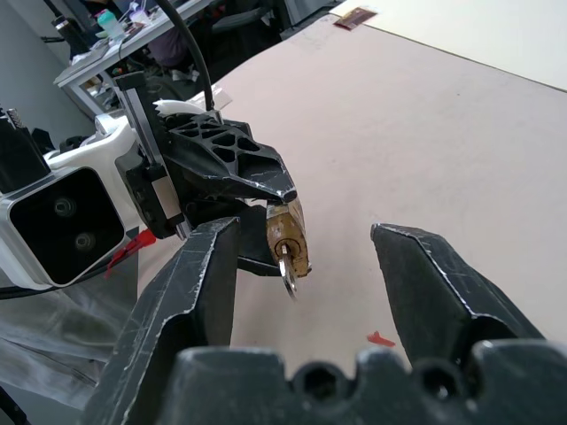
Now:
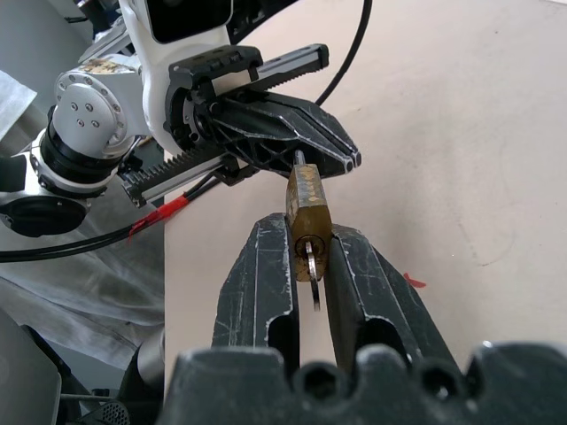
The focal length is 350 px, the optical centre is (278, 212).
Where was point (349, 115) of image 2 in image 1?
[323, 166]
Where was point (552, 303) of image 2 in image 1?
hidden
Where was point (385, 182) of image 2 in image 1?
[356, 237]
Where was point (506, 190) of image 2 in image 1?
[468, 252]
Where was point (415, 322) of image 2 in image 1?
on the gripper
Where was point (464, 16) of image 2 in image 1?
[429, 76]
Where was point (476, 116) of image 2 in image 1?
[440, 176]
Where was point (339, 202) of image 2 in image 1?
[312, 254]
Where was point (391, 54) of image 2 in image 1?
[362, 107]
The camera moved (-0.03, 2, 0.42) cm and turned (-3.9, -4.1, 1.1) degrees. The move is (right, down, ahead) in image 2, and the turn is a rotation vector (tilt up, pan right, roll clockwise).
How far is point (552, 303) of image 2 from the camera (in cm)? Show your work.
Same point in image 1: hidden, so can't triangulate
Estimated depth ≈ 15.3 cm
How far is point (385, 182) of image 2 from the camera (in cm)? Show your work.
Same point in image 1: (356, 237)
Lens distortion: small
Without the rotation = (356, 237) rotated by (3.9, 4.1, -1.1) degrees = (383, 212)
Shift in y = 212 - 182 = 30 px
Pixels from centre = 212 - 212 = 0 px
Depth = (focal length · move down - pixels from centre · move ahead) / shift = (350 · 2 - 0 · 0.42) / 30 = (700 - 0) / 30 = 700 / 30 = 23.3 cm
